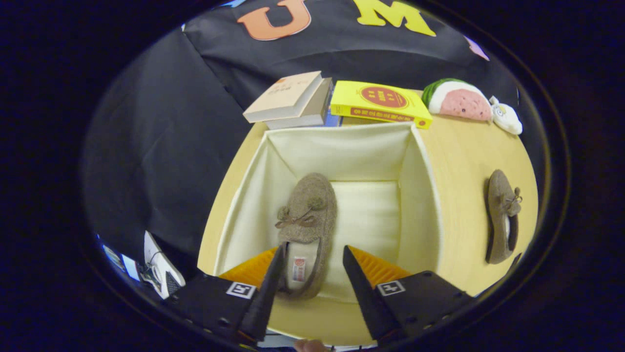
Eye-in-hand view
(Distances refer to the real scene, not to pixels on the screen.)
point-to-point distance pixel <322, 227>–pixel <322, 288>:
12.7 cm
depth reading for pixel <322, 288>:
19.2 cm
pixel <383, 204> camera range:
25.3 cm
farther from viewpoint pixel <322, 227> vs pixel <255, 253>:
pixel <322, 227>
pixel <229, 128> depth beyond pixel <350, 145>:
54.1 cm
